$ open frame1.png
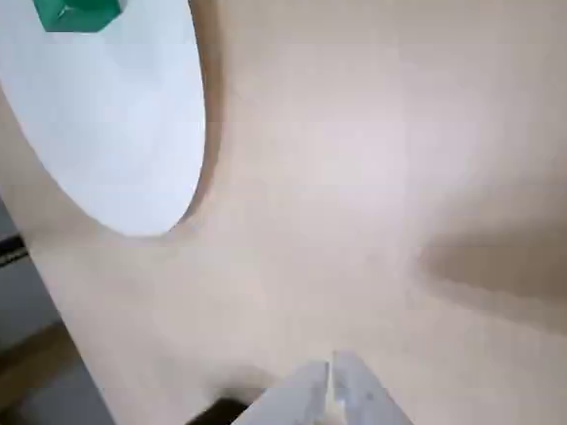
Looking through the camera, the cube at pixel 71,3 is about 130 mm away.
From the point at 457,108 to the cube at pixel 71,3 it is 143 mm.
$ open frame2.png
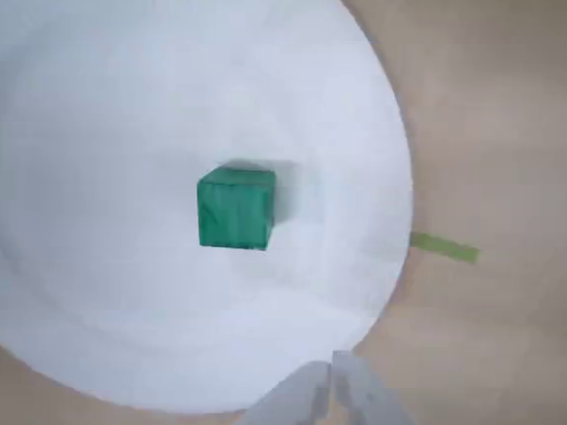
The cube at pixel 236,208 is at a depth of 93 mm.
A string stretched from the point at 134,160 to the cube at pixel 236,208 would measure 46 mm.
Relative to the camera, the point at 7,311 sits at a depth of 125 mm.
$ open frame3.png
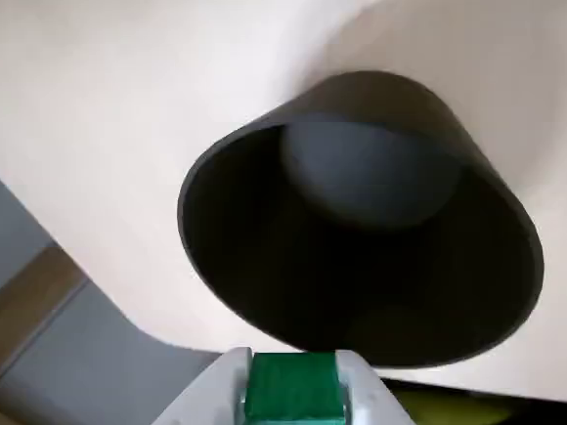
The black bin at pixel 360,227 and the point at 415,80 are 97 mm apart.
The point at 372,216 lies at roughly 236 mm from the camera.
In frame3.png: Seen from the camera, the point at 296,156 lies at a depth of 224 mm.
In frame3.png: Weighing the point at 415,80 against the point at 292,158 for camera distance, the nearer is the point at 415,80.
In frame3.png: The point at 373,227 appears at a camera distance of 239 mm.
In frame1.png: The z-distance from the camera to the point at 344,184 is 126 mm.
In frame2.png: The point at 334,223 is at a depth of 116 mm.
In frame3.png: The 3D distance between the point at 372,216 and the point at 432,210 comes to 35 mm.
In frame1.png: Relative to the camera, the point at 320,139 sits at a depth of 124 mm.
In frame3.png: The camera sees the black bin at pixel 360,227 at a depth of 242 mm.
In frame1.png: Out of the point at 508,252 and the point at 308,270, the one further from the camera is the point at 308,270.
